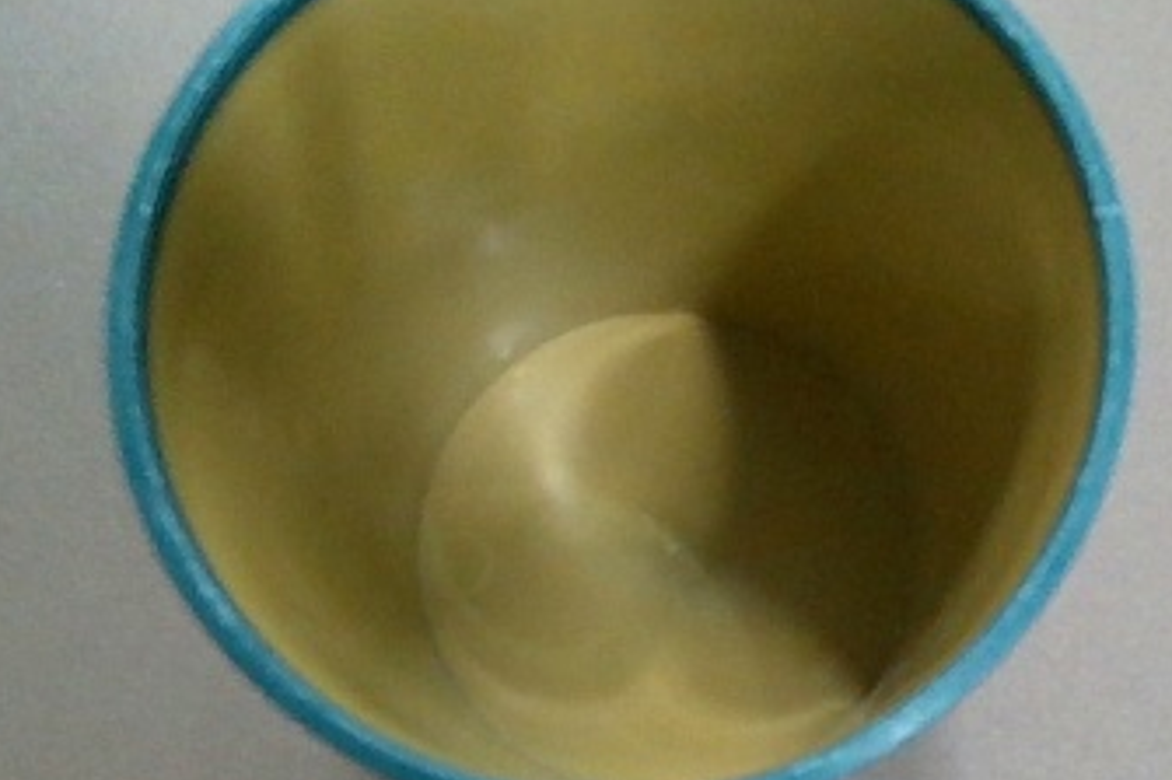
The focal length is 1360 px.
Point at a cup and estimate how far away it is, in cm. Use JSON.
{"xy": [620, 316], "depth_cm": 20.3}
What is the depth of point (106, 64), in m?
0.21
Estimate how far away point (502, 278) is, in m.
0.17
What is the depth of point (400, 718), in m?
0.12
